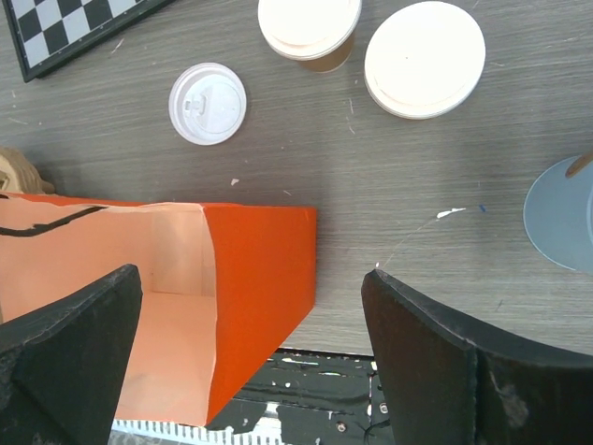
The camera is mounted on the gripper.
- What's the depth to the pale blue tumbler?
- 280 mm
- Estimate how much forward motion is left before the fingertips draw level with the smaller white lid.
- 334 mm
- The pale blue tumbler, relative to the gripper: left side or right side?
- Right
